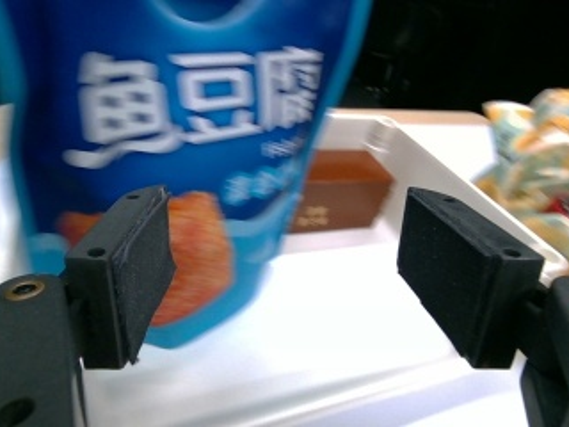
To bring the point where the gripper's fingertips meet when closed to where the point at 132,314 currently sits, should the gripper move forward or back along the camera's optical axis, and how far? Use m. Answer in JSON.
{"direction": "back", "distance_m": 0.038}

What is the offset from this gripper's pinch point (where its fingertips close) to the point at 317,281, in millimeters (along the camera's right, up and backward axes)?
(20, -44, -173)

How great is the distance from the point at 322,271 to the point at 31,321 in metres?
0.25

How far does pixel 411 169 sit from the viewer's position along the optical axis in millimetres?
336

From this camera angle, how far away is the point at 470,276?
0.265ft

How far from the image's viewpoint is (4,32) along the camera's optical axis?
10.3cm

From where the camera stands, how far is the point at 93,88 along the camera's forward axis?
0.412 feet

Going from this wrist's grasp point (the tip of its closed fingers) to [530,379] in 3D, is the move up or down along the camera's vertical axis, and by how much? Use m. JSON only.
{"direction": "down", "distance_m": 0.023}

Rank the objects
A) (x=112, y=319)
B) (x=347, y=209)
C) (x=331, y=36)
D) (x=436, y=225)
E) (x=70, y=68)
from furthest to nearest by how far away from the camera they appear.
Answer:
(x=347, y=209) → (x=331, y=36) → (x=70, y=68) → (x=436, y=225) → (x=112, y=319)

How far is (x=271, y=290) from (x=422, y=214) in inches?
7.29

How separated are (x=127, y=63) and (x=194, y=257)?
91 mm

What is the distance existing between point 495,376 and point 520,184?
143 mm

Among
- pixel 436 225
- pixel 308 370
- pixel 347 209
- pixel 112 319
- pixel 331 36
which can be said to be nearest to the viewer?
pixel 112 319

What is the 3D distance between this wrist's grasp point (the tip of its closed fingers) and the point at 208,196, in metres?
0.07

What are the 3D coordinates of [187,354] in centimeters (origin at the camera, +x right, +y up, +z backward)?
(-5.5, -8.1, -21.6)

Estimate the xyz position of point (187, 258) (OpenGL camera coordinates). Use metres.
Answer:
(-0.046, -0.021, -0.180)

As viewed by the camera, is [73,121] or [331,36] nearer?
[73,121]

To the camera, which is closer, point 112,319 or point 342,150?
point 112,319

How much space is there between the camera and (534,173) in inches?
11.74

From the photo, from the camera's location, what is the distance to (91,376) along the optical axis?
7.56 inches

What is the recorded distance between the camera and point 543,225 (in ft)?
0.94

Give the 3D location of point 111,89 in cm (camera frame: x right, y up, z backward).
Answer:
(-6.0, 4.3, -12.9)

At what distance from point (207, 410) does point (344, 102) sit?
1.13m

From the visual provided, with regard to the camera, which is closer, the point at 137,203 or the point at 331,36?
the point at 137,203

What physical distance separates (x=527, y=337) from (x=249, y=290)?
17.8 cm

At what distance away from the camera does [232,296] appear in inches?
8.83

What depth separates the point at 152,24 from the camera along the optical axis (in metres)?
0.13
